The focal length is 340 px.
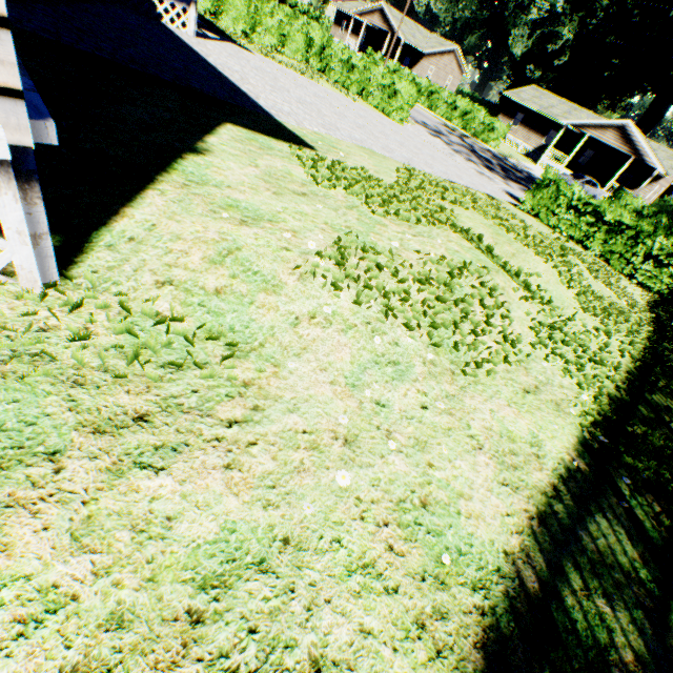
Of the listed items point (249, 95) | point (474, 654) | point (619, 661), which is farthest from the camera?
point (249, 95)

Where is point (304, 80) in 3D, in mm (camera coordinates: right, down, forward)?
(-1413, -11283, 14828)

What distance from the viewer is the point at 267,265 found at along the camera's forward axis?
285 cm

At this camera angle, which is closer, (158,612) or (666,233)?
(158,612)

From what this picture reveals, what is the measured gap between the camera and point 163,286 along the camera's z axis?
99.4 inches

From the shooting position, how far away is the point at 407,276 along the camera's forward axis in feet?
11.7

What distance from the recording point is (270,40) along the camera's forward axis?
73.0 ft

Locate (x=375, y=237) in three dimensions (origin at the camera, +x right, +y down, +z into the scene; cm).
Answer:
(48, -122, 414)

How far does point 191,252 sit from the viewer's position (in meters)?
2.69

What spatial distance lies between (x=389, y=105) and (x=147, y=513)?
26.2 m

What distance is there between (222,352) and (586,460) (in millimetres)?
3475

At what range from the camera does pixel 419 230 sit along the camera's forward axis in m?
4.83

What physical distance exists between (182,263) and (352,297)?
55.6 inches

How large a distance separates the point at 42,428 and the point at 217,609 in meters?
1.15

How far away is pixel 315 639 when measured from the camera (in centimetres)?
144

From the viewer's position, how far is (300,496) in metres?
1.87

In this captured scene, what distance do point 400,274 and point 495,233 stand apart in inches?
149

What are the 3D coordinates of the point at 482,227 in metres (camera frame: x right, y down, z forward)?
(2.74, -2.05, 6.33)

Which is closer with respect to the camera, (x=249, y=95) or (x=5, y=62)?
(x=5, y=62)

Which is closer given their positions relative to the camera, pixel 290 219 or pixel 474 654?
pixel 474 654

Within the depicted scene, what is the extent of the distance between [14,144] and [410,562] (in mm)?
2906

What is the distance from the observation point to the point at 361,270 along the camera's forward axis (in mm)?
3389

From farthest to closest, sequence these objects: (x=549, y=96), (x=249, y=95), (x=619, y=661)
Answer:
1. (x=549, y=96)
2. (x=249, y=95)
3. (x=619, y=661)
